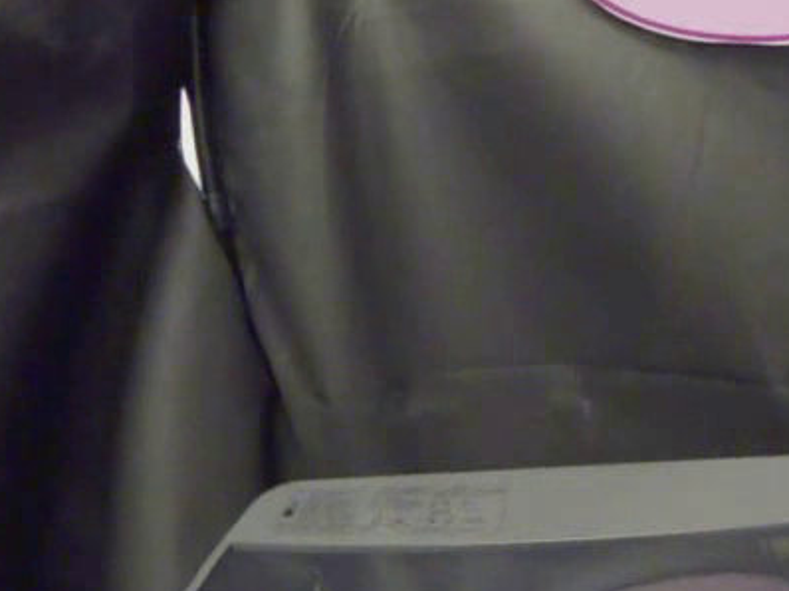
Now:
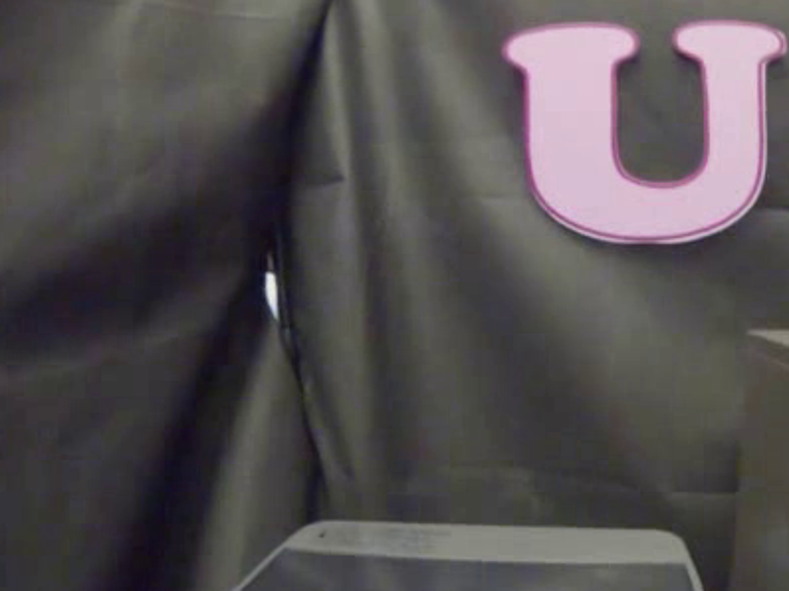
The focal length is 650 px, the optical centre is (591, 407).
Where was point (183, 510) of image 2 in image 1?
[87, 472]
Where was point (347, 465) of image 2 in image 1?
[316, 380]
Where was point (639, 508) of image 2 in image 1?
[740, 408]
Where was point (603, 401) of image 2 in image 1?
[690, 266]
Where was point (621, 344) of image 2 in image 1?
[714, 183]
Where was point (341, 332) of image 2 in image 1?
[293, 184]
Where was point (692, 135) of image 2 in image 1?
out of view
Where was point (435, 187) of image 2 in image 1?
out of view
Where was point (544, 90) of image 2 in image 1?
out of view
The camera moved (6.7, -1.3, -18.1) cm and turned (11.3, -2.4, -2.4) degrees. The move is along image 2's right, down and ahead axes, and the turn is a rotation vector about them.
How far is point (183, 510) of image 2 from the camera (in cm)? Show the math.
Same point in image 1: (87, 472)
Lens distortion: too large to triangulate
Depth by eye ≈ 47.0 cm
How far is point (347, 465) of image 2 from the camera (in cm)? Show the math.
Same point in image 1: (316, 380)
Lens distortion: too large to triangulate
Depth by eye ≈ 59.5 cm
